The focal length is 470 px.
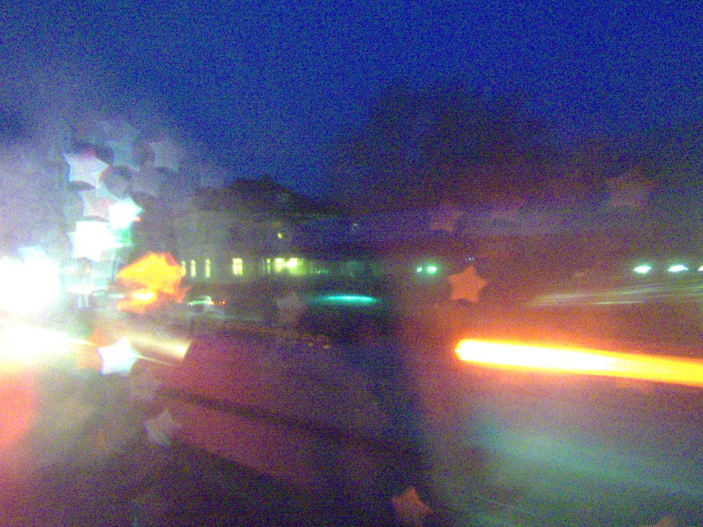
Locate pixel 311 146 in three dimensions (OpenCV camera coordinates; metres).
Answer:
(-0.22, -0.61, 2.50)

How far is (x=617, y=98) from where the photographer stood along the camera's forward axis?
1.85 m

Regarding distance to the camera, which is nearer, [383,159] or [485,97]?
[485,97]

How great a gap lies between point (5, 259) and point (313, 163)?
8.94 m

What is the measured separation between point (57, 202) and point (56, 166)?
2.31 meters

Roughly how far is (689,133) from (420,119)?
958mm

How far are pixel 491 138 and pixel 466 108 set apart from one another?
0.17m

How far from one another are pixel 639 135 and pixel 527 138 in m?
0.38

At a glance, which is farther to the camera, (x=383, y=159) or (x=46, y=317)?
(x=46, y=317)

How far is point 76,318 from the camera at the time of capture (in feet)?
46.9

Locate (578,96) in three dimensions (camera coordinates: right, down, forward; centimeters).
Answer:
(88, -64, 193)

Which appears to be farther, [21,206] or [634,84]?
[21,206]

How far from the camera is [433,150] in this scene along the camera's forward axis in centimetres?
227

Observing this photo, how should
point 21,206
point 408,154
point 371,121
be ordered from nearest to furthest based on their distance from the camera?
1. point 371,121
2. point 408,154
3. point 21,206

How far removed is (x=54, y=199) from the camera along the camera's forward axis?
2886cm

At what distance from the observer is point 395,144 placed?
230 centimetres

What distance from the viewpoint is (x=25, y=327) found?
8.87m

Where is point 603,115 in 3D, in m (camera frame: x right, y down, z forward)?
(0.96, -0.55, 1.90)

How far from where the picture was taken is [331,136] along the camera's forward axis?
256 centimetres

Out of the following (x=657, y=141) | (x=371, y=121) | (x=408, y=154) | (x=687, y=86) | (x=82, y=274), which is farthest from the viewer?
(x=82, y=274)

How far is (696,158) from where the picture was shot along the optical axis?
69.4 inches

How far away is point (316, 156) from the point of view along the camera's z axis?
2.53m

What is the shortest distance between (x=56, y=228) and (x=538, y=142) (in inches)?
1319
